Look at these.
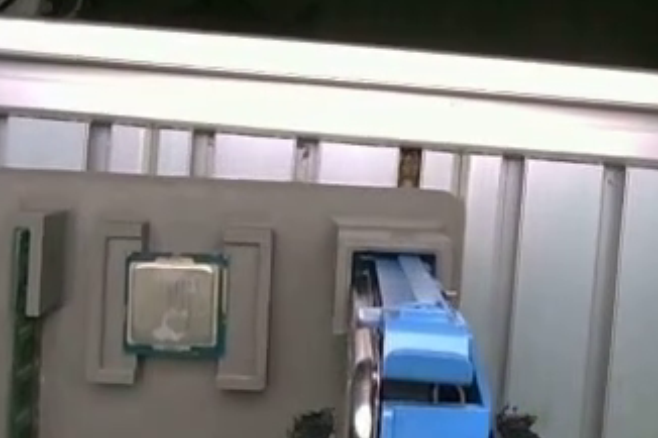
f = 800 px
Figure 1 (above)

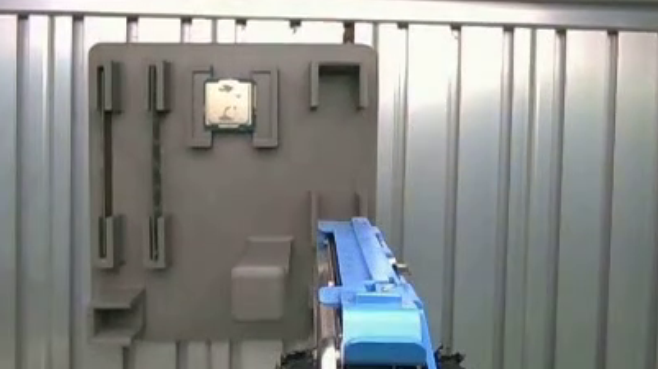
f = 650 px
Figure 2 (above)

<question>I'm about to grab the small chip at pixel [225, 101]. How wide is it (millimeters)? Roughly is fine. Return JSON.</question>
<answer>{"value_mm": 35}</answer>
